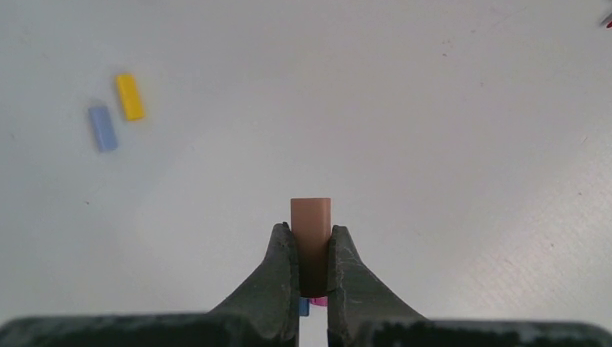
(1) Estimate depth: the spot at pixel <166, 9>.
Solution: ~29.4 centimetres
(2) Distance of the spot at pixel <370, 14> from the lens?
Solution: ~27.5 centimetres
(3) What's the as-the-crow-flies distance from the spot at pixel <309, 156> to the spot at pixel <125, 74>?
Solution: ~13.7 centimetres
(4) How far does the camera sit from the spot at pixel <142, 197>?
Solution: ~31.3 centimetres
(5) Camera-to-spot at pixel <84, 148> range?
Solution: ~31.5 centimetres
(6) camera to the spot at pixel <504, 164> distance pls
Solution: ~27.4 centimetres
(7) Checking: how far is the spot at pixel <309, 156> from my camera right now?
Solution: ~29.2 centimetres
